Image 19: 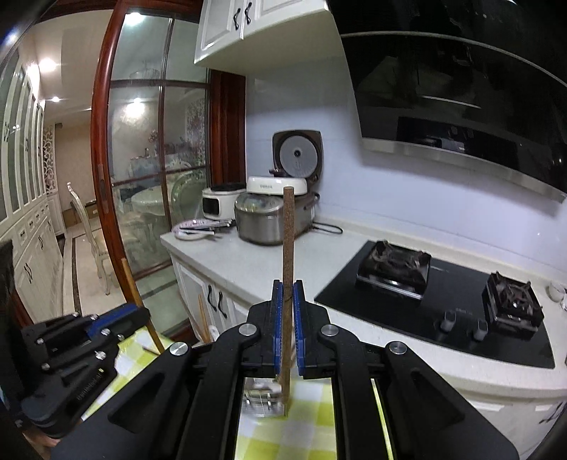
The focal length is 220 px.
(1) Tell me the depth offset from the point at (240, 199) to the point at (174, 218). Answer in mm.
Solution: 283
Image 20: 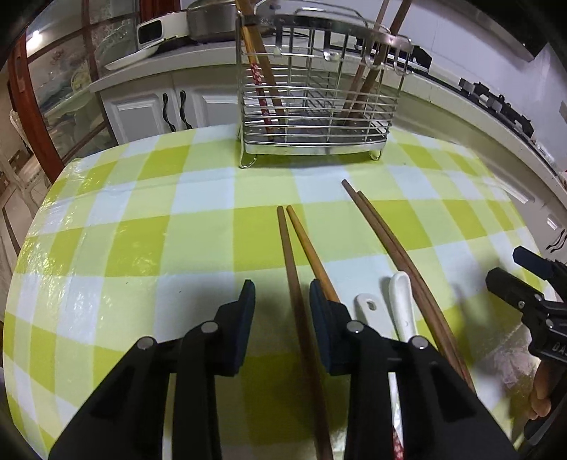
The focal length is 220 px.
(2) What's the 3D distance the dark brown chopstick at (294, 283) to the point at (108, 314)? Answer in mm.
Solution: 141
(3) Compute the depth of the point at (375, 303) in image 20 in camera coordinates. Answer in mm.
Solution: 127
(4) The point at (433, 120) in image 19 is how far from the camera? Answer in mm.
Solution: 498
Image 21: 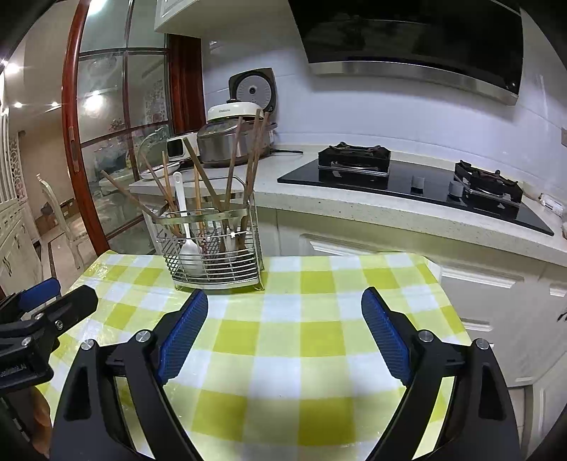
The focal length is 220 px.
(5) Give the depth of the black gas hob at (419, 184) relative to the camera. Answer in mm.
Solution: 418
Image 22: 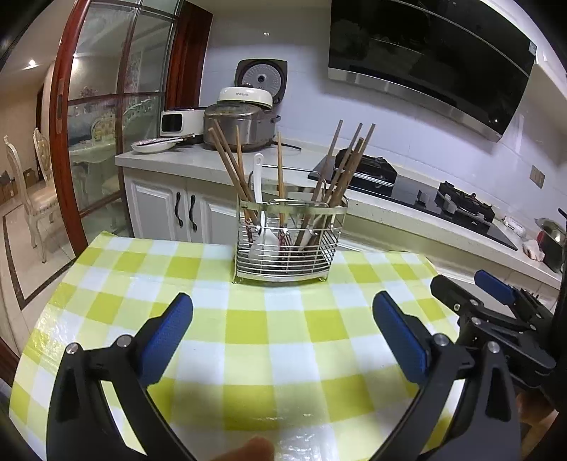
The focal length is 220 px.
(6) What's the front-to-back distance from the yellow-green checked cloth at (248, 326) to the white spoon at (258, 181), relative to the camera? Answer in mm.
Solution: 47
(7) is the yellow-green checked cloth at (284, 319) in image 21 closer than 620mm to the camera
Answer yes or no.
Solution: yes
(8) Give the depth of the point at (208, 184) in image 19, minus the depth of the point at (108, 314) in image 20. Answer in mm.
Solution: 1126
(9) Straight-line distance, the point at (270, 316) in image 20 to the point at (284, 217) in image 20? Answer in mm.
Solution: 79
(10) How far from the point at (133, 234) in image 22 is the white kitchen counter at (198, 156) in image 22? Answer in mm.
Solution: 650
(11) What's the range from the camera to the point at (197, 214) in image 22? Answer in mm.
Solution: 677
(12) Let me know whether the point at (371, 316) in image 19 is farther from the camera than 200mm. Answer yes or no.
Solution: yes
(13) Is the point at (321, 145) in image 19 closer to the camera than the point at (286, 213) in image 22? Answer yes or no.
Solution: no
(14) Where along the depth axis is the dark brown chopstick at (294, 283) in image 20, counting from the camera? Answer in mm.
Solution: 140
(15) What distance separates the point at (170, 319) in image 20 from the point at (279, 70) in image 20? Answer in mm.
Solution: 427
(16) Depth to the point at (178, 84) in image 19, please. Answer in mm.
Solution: 868
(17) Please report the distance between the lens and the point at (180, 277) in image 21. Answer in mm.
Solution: 325
